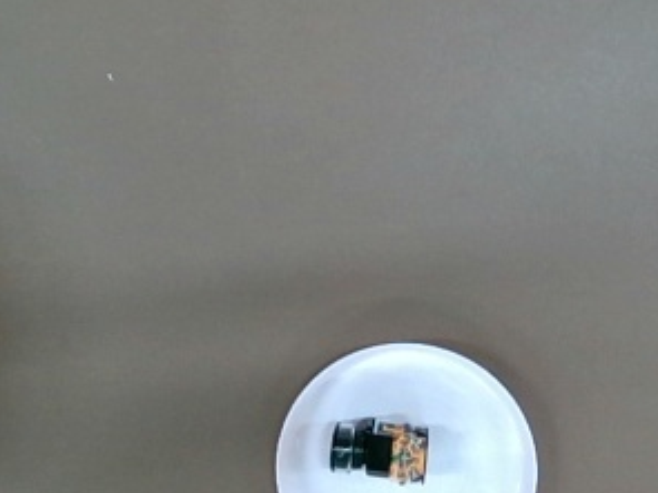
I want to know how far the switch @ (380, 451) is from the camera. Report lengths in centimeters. 59.6 centimeters
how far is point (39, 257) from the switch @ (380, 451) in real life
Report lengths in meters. 0.283 meters
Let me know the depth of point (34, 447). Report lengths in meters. 0.676 meters
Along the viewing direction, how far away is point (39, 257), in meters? 0.661 meters
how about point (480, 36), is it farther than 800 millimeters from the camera nope
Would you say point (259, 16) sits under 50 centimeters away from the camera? nope
